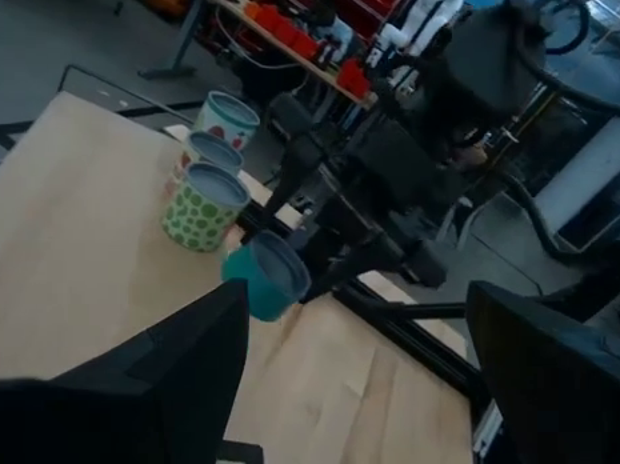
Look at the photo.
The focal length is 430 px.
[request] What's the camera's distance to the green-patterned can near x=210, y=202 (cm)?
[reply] 37.4cm.
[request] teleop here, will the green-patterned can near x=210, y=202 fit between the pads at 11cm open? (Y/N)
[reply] Y.
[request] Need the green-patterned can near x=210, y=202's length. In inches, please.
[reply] 3.2in.
